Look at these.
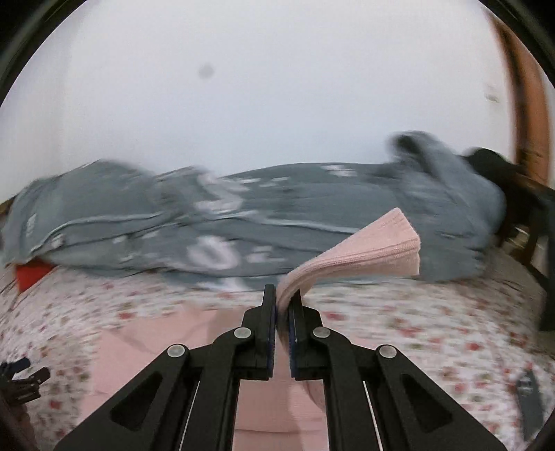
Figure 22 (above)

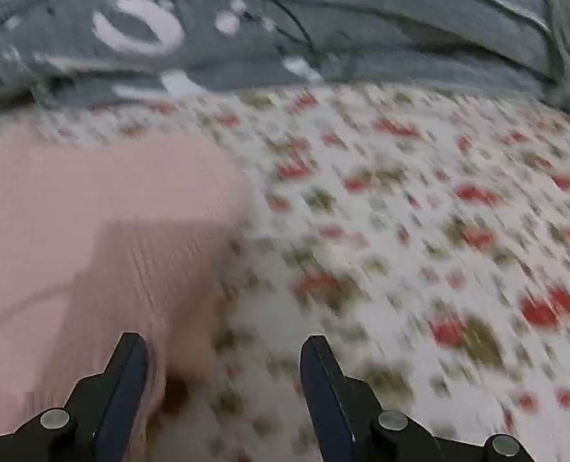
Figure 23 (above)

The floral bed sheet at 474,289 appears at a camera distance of 18 centimetres.
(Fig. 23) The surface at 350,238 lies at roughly 22 centimetres from the camera.
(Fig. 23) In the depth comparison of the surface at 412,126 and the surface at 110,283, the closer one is the surface at 110,283.
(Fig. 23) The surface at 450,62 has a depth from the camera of 36 centimetres.
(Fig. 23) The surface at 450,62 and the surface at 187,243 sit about 35 centimetres from each other.
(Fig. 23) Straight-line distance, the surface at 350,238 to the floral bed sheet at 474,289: 7 centimetres.
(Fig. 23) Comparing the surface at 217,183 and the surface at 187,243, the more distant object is the surface at 217,183.
